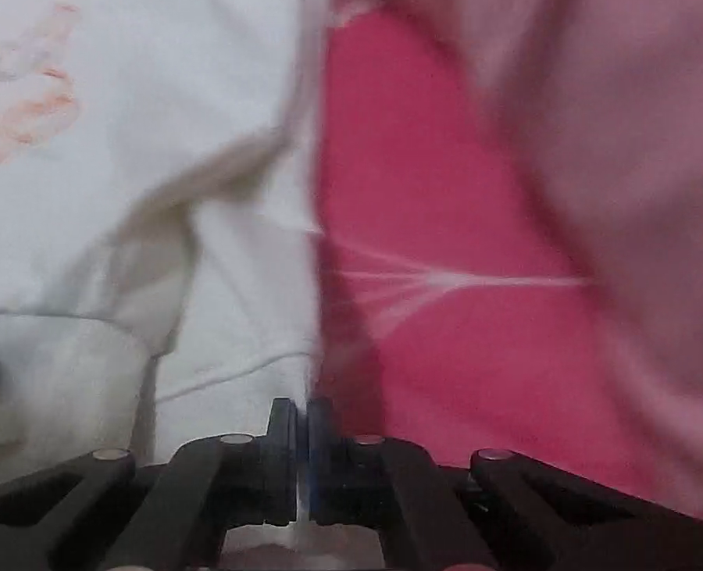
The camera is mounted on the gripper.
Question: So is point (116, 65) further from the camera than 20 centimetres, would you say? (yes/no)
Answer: yes

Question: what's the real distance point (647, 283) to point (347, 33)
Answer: 23.0 centimetres

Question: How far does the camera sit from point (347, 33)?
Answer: 31.6 centimetres

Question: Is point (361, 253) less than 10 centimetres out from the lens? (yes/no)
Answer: no

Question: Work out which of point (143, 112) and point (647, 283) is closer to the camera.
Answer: point (647, 283)

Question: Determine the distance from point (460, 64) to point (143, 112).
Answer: 18.9 centimetres

